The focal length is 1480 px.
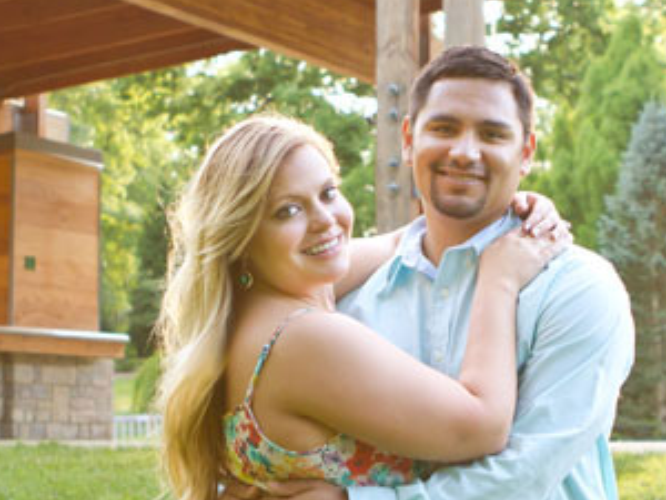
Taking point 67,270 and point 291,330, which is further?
point 67,270

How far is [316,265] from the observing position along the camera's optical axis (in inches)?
92.7

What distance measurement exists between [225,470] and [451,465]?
1.38ft

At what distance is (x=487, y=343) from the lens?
221cm

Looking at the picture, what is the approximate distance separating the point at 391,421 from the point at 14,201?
552 inches

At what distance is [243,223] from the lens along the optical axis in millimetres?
2332

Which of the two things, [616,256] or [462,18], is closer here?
[462,18]

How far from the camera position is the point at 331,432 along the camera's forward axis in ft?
7.28

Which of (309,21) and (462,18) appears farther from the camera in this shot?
(309,21)

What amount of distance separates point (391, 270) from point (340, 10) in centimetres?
1276

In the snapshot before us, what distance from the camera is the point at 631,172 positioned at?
75.9 ft

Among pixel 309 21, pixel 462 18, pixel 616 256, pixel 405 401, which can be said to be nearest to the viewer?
pixel 405 401

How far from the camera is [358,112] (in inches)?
1043

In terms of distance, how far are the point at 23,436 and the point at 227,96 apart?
43.6 feet

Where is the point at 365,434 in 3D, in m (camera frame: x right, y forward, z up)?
(0.05, 2.14, -0.26)

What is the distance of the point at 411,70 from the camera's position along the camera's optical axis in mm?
7274

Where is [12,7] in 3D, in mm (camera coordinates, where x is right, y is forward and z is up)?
(-3339, 15723, 2530)

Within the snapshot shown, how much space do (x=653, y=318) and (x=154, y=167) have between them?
19.4 metres

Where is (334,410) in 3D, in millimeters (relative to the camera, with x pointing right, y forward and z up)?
(2, 2145, -230)

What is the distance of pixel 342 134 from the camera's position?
84.1 feet

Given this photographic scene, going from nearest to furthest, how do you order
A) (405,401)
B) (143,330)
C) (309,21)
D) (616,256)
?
(405,401) → (309,21) → (616,256) → (143,330)

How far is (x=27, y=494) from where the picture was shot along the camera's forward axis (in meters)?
7.66

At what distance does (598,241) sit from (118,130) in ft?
50.2
